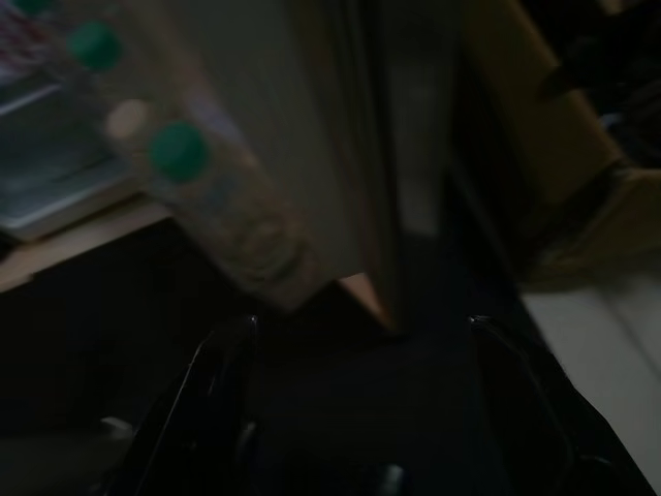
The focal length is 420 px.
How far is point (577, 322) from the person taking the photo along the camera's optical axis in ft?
2.009

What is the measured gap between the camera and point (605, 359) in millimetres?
593

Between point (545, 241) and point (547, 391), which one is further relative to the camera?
point (545, 241)

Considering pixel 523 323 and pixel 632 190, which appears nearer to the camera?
pixel 632 190

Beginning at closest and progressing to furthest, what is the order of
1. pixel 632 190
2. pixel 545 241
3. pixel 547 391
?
pixel 547 391 → pixel 632 190 → pixel 545 241

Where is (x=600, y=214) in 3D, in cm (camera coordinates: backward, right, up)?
(-39.7, 25.7, 2.7)

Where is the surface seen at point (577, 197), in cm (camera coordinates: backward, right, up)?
(-40.1, 23.8, 4.3)

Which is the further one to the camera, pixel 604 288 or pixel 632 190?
pixel 604 288

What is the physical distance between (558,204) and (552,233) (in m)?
0.058

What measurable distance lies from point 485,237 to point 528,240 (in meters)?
0.130

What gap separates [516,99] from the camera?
1.458 ft

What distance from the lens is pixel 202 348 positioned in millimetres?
89

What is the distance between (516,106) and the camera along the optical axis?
17.59 inches

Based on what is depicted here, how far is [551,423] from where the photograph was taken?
0.071 m

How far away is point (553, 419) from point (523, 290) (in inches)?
24.41

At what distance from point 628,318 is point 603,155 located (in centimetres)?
36.1

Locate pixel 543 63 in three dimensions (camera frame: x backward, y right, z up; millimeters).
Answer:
(-402, 206, 173)

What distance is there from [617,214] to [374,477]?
467 mm

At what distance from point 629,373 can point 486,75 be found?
1.491ft

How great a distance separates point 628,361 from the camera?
58.7 cm

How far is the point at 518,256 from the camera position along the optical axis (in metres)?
0.600

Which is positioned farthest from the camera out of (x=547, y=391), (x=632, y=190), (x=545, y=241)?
(x=545, y=241)

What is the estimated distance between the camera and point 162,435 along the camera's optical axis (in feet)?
0.222
